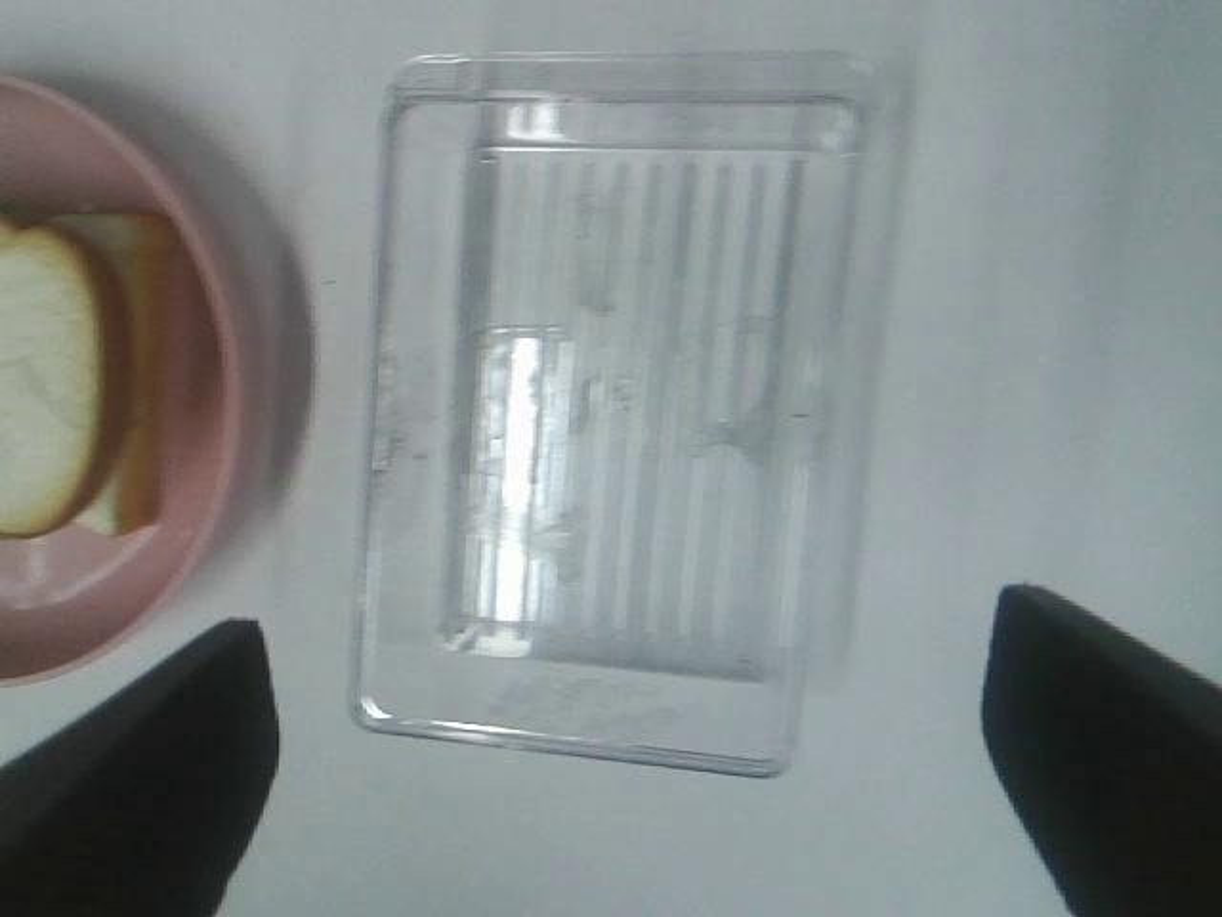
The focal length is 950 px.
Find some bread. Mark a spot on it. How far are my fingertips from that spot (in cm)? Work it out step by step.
Where the fingertips would meet: pixel (613, 671), depth ≈ 12.0 cm
Bread: pixel (62, 329), depth ≈ 30.6 cm
Forward = object depth − fingertip depth = 30.6 − 12.0 = 18.6 cm
Right of the fingertips ≈ -17.4 cm
Down from the fingertips ≈ -6.1 cm
Distance = √(forward² + right² + down²) = √(18.6² + (-17.4)² + (-6.1)²) = 26.2 cm
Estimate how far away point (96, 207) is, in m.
0.333
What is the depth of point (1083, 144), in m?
0.284
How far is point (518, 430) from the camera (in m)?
0.324
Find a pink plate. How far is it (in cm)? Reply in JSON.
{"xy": [79, 587], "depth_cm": 35.1}
